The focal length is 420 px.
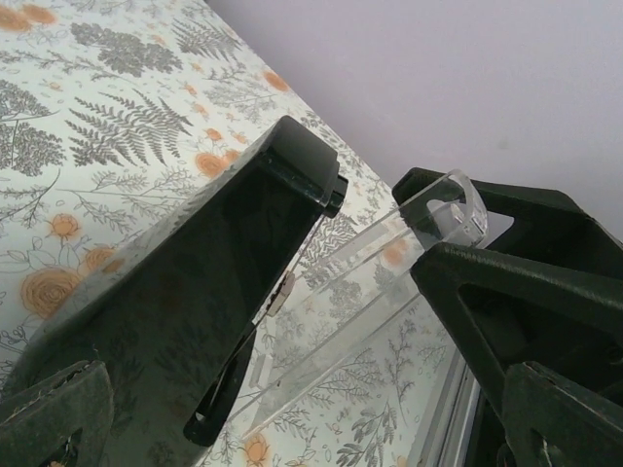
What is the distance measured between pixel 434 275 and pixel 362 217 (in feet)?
1.38

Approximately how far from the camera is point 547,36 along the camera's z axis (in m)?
0.56

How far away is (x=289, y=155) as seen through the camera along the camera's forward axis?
0.436 feet

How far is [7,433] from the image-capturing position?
0.06m

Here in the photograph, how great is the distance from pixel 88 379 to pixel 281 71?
731mm

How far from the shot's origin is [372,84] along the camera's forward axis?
0.68 meters

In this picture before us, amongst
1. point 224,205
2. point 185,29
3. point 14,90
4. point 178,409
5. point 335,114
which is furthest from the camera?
point 335,114

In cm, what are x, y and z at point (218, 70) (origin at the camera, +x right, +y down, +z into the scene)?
(-12.9, -22.6, 57.8)

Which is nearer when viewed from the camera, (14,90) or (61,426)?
(61,426)

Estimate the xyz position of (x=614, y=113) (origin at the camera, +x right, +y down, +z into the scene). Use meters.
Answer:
(0.398, -0.158, 0.558)

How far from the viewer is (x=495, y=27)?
583mm

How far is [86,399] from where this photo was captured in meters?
0.08

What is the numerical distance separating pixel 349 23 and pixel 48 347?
644 millimetres

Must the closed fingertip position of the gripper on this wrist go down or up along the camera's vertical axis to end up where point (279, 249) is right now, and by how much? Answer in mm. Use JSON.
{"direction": "up", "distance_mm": 29}

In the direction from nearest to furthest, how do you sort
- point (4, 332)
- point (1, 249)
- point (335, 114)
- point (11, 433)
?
1. point (11, 433)
2. point (4, 332)
3. point (1, 249)
4. point (335, 114)

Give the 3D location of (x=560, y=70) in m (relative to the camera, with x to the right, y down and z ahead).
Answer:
(0.333, -0.218, 0.568)

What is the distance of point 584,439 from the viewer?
0.226ft

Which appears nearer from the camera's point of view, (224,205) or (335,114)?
(224,205)

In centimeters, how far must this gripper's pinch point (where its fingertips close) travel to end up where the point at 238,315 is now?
6.6

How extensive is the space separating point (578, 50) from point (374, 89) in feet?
0.92

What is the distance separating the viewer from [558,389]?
7.7 centimetres

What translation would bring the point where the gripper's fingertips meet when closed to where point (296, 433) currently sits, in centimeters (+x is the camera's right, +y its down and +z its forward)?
(-1.0, 10.9, 20.6)

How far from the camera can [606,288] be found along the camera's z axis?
0.13 meters

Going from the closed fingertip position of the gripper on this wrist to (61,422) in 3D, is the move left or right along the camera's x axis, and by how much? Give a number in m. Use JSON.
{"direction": "left", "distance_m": 0.045}

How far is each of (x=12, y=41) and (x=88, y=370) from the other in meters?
0.42

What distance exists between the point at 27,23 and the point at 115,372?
40.8 cm

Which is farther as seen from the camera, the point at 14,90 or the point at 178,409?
the point at 14,90
